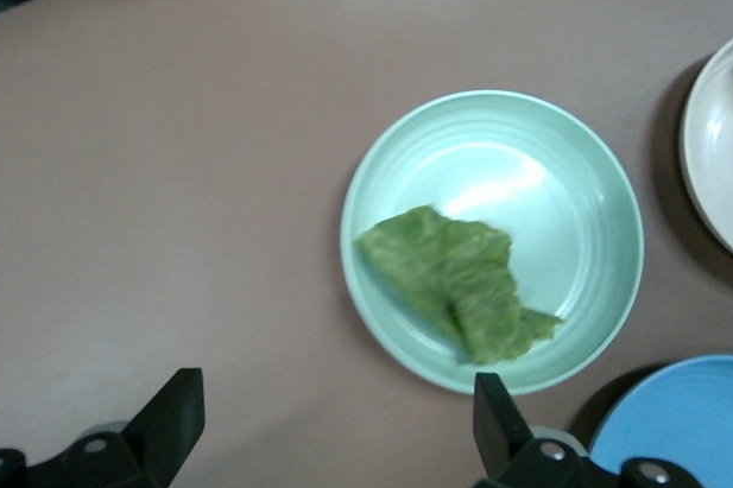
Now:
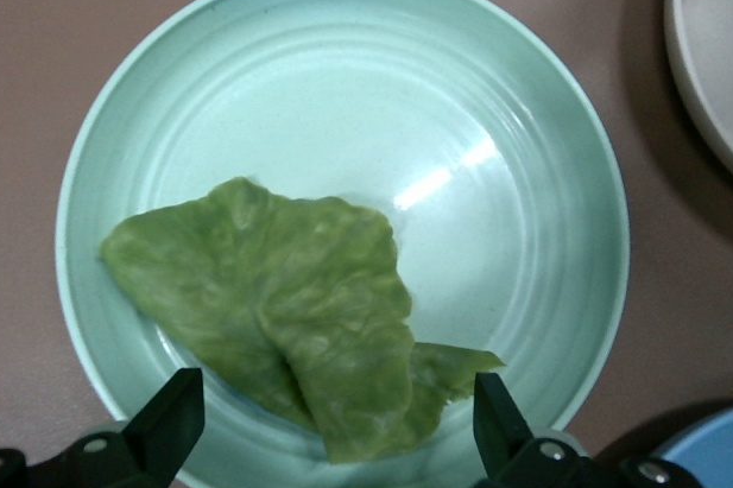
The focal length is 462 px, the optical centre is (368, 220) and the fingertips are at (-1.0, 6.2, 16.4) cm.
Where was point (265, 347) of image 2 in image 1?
[441, 299]
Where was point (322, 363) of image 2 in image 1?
[475, 309]
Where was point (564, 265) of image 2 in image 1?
[603, 273]
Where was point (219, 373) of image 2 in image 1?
[416, 310]
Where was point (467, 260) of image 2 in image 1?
[547, 264]
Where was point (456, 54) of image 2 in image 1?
[553, 144]
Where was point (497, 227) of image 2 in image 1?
[566, 247]
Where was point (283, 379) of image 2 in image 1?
[448, 316]
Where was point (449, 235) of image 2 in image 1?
[539, 249]
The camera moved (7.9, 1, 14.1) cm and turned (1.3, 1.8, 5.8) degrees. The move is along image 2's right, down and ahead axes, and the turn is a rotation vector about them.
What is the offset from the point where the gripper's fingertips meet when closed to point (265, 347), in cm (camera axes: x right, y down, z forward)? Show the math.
In image 1: (441, 299)
Lens distortion: small
Corrected for the turn = (441, 299) rotated by (-1.3, -1.8, -5.8) degrees = (435, 302)
Disparity in x = 435 − 265 = 170 px
Pixels from centre = 435 − 368 = 67 px
Depth = (focal length × move right − pixels from centre × move ahead) / disparity = (462 × 7.9 − 67 × 14.1) / 170 = (3649.8 − 944.7) / 170 = 2705.1 / 170 = 15.9 cm
Right of the camera = (x − centre x) × depth / focal length = (265 − 368) × 15.9 / 462 = -3.5 cm
Down from the camera = (y − centre y) × depth / focal length = (347 − 220) × 15.9 / 462 = 4.4 cm
Offset = (right, down, depth) − fingertips = (-3.5, 4.4, 15.9) − (-1.0, 6.2, 16.4) = (-2.5, -1.8, -0.5) cm
Between the fingers? no
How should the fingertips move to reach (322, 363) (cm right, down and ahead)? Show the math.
In image 1: (475, 309)
Lens distortion: small
Corrected for the turn = (475, 309) rotated by (-1.3, -1.8, -5.8) degrees = (469, 309)
Disparity in x = 469 − 322 = 147 px
Pixels from centre = 469 − 368 = 101 px
Depth = (focal length × move right − pixels from centre × move ahead) / disparity = (462 × 7.9 − 101 × 14.1) / 147 = (3649.8 − 1424.1) / 147 = 2225.7 / 147 = 15.1 cm
Right of the camera = (x − centre x) × depth / focal length = (322 − 368) × 15.1 / 462 = -1.5 cm
Down from the camera = (y − centre y) × depth / focal length = (363 − 220) × 15.1 / 462 = 4.7 cm
Offset = (right, down, depth) − fingertips = (-1.5, 4.7, 15.1) − (-1.0, 6.2, 16.4) = (-0.5, -1.5, -1.3) cm
Between the fingers? maybe
